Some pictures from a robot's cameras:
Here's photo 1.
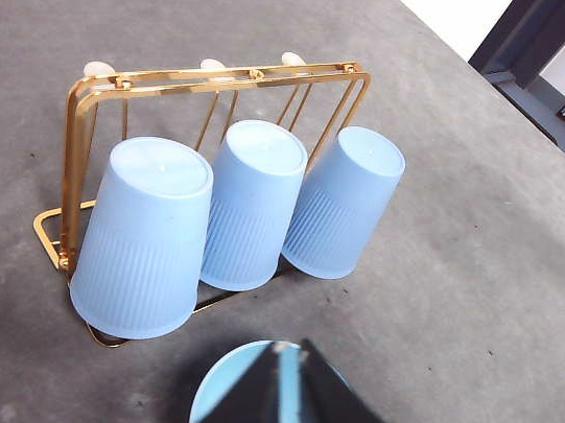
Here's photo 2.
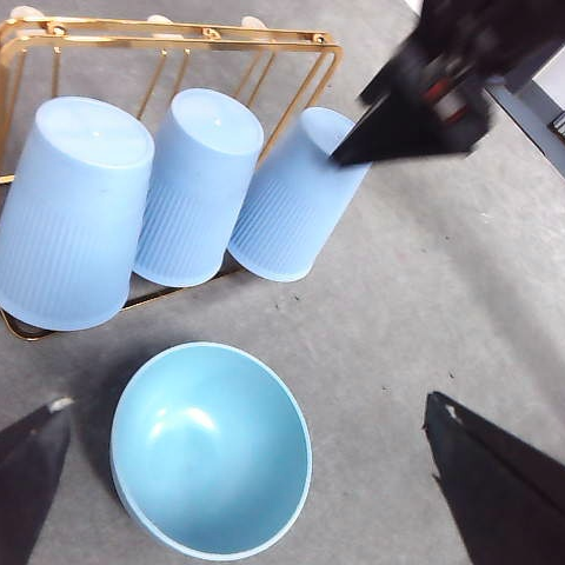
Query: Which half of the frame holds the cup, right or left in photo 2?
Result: left
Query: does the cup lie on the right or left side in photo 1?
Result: left
